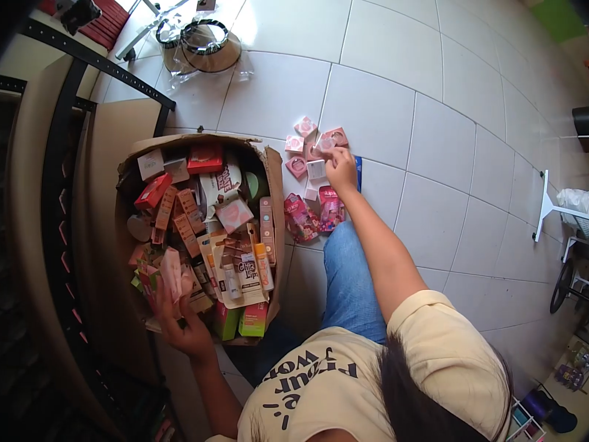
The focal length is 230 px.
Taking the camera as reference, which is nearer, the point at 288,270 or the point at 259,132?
the point at 259,132

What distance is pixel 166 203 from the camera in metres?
0.338

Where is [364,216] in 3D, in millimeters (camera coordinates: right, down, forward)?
(140, -10, 440)

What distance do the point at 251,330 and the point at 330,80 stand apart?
69.7 cm

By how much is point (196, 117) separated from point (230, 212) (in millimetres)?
474

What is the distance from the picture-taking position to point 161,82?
579 mm

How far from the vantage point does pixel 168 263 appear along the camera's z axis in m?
0.291

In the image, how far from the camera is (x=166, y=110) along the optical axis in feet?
1.894

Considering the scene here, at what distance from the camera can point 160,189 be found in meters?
0.309

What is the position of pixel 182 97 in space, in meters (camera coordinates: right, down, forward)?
(-0.373, -0.407, 0.601)

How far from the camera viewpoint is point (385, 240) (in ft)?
1.249

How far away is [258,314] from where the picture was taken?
0.359m

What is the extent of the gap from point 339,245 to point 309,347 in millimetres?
300

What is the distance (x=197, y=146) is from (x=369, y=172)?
493 mm

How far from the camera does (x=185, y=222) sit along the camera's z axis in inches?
13.81

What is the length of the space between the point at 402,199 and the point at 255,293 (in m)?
0.542

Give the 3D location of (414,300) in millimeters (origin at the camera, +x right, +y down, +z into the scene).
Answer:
(149, 98, 242)

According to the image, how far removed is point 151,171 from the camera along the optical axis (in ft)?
1.070

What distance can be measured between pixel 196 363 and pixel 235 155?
14.56 inches
